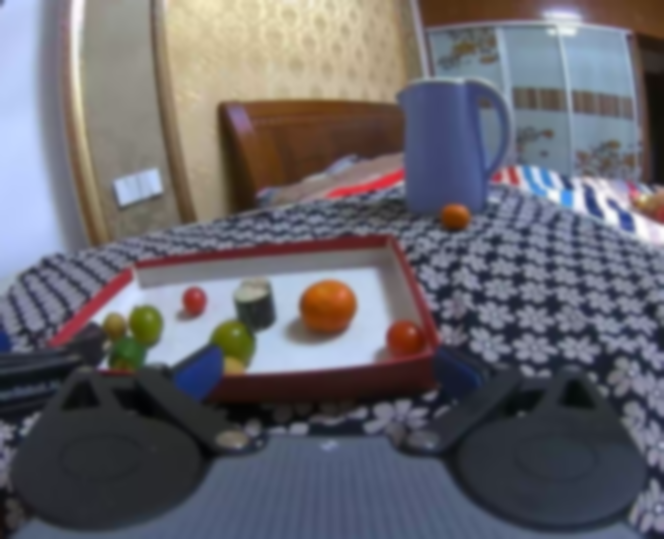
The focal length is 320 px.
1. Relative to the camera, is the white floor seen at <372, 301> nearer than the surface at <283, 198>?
yes
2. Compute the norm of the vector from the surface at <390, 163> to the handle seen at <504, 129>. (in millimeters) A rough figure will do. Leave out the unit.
1278
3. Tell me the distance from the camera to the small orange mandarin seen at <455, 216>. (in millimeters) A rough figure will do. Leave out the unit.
437
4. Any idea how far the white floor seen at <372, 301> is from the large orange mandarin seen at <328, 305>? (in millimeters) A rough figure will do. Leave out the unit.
64
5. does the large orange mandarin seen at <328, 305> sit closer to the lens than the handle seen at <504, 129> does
yes
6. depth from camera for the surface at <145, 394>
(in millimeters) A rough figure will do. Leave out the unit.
70
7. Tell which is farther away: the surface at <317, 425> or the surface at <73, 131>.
surface at <73, 131>
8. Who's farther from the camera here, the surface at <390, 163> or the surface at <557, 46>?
surface at <557, 46>
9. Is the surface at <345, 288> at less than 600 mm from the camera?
yes
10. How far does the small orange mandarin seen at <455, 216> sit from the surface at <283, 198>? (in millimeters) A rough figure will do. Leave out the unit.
835
